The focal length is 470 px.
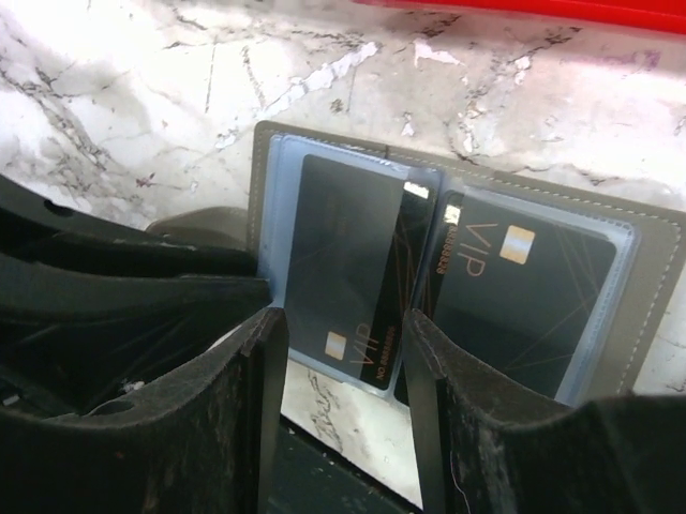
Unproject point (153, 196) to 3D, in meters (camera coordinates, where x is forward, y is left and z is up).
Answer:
(0.240, 0.096, 0.031)

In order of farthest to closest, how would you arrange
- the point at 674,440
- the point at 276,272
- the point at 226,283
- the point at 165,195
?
the point at 165,195, the point at 276,272, the point at 226,283, the point at 674,440

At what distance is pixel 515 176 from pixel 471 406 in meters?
0.107

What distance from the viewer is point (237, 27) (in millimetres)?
195

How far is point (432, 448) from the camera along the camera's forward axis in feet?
0.298

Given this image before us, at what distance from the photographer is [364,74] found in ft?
0.570

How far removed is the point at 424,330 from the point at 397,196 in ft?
0.215

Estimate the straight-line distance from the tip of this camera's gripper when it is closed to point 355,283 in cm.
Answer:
3.8

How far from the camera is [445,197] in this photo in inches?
6.41

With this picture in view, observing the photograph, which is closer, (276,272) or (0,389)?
(0,389)

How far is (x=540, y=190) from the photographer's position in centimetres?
15.2

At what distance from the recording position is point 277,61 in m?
0.190

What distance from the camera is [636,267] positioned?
0.141m

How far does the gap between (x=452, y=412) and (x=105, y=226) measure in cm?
14.1

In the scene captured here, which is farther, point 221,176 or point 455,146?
point 221,176

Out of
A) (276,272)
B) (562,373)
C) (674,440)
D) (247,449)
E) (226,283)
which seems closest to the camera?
(674,440)

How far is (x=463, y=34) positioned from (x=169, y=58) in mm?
135

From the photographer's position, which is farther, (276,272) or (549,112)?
(276,272)

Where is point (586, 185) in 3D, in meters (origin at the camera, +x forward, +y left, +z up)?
(0.147, -0.079, 0.023)

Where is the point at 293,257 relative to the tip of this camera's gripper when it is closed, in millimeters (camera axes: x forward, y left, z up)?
(48, 21, 20)

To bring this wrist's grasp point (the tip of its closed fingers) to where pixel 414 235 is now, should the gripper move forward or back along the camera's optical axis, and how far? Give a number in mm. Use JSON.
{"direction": "forward", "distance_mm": 21}

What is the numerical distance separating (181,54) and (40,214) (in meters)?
0.105

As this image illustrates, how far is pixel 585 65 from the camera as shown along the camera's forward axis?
0.460ft

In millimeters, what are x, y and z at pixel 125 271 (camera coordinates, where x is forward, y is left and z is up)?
(167, 77, -5)

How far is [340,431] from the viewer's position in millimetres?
216

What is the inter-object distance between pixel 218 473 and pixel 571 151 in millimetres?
137

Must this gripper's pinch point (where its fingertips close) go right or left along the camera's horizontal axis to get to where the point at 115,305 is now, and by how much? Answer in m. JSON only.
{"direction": "left", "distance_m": 0.069}
